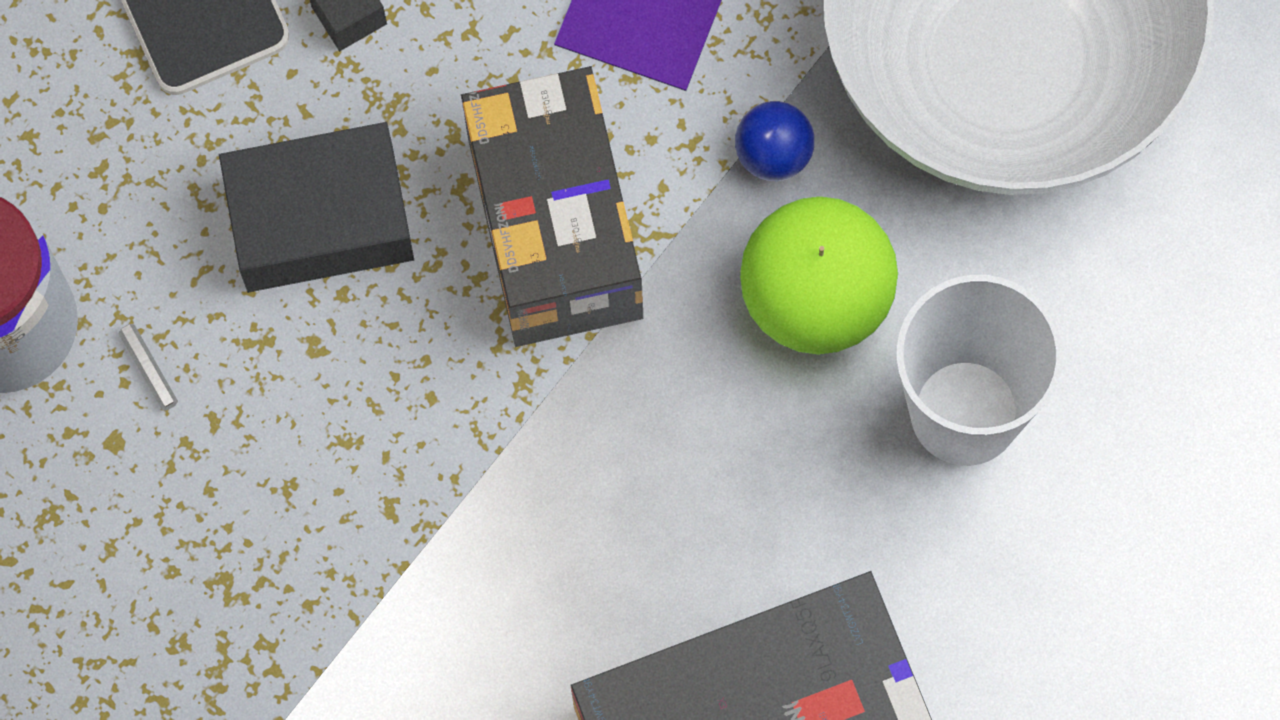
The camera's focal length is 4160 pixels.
Need depth of the cup at (976,366) from the camera. In feet, please. Just the number.
6.8
Tell me the distance from the camera to the box at (553,206). In feet, please. Just the number.
6.7
what depth is the ball at (774,141) at
In feet, please. Just the number.
6.8
Report the point-to-point distance between the box at (553,206) and the cup at (976,366). In feet, please. Just the number.
0.8
Are the camera and the point at (842,577) separated by more than 10 feet?
No.
Distance of the point at (516,171) from the lens in feet? Just the number.
6.7
Depth reading at the point at (1083,431) in feet? Just the number.
6.8
Please estimate how far the point at (678,694) lies from the ball at (774,141). In feet, please. Just the number.
0.9
